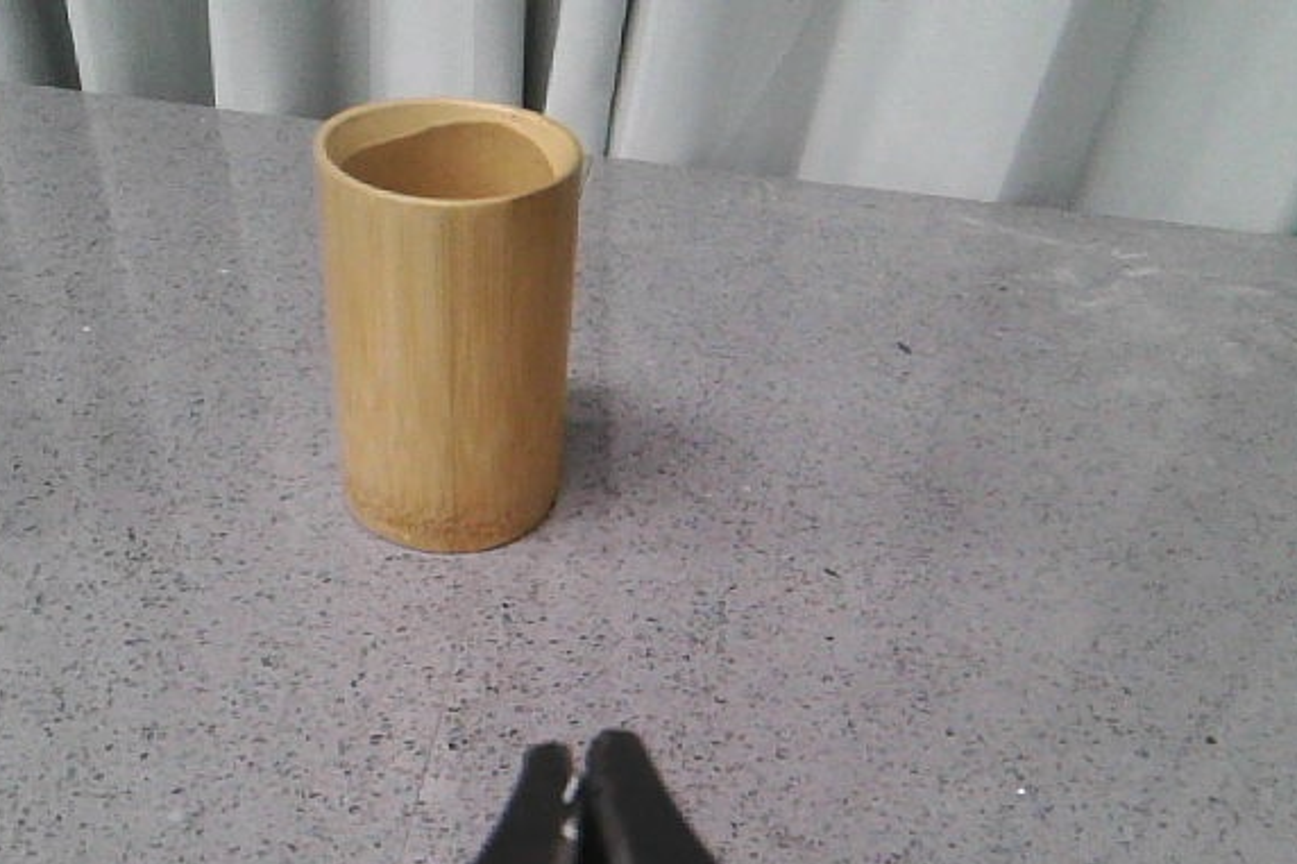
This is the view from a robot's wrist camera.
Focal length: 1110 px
[request] What is the length of the tan bamboo cylinder at its widest or tallest, whichever is longer (centimetres)?
[reply] Tip to tip, the tan bamboo cylinder measures about 14.9 cm.
[request] Across, is the tan bamboo cylinder bigger than 4.6 cm? Answer yes or no.
[reply] Yes.
